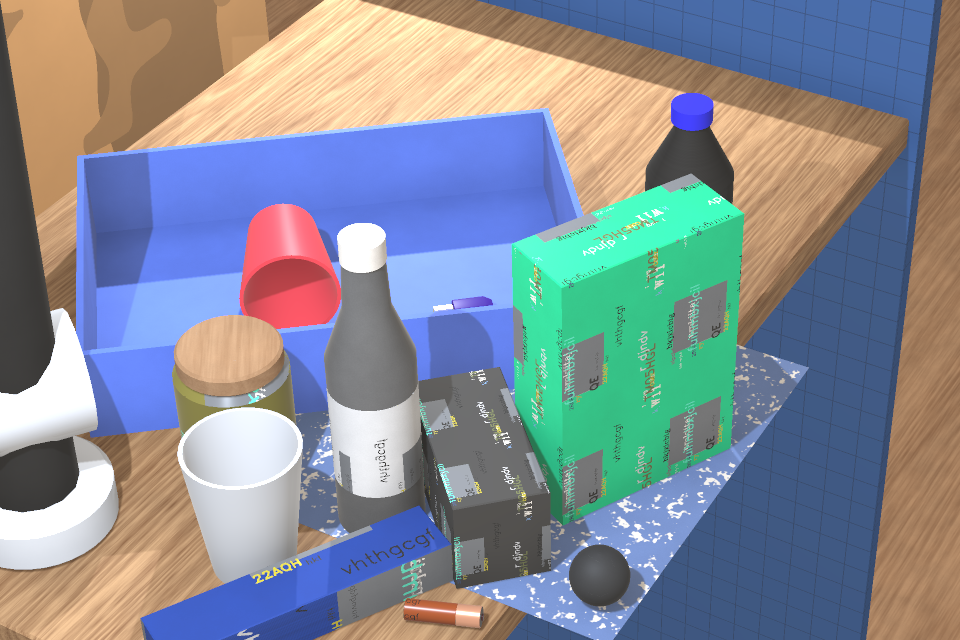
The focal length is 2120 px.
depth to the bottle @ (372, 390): 1.35 m.
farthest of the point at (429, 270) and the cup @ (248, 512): The point at (429, 270).
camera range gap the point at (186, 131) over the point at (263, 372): 0.45 m.
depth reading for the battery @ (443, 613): 1.36 m.
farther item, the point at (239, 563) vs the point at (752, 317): The point at (752, 317).
